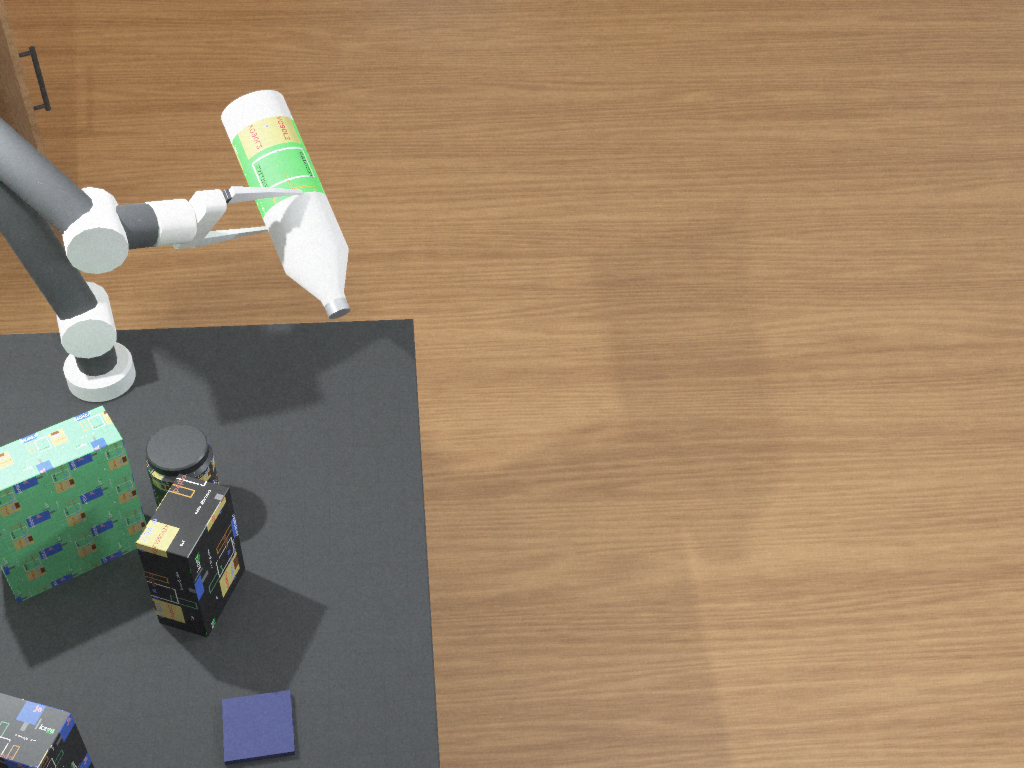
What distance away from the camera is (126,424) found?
5.719 ft

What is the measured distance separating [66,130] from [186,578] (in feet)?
6.787

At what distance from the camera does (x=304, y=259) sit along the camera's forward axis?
1655 mm

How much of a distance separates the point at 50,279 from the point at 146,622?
1.452ft

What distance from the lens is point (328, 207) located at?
1.693m

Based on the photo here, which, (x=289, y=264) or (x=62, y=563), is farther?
(x=289, y=264)

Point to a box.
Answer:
(65, 503)

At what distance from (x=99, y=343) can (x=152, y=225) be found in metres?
0.235

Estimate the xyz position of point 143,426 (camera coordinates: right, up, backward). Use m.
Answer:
(-0.495, -0.057, -1.742)

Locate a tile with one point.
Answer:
[258, 727]

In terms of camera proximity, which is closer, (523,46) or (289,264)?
(289,264)

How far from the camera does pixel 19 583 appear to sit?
152.6 centimetres

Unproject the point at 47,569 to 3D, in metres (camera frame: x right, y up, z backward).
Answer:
(-0.550, -0.220, -1.538)

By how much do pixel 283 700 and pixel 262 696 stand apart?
25 mm

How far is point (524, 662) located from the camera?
2223 mm

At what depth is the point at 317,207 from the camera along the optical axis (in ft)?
5.493

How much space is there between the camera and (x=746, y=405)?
2648mm

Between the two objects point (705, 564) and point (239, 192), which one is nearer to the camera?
point (239, 192)

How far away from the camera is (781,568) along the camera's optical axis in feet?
7.797
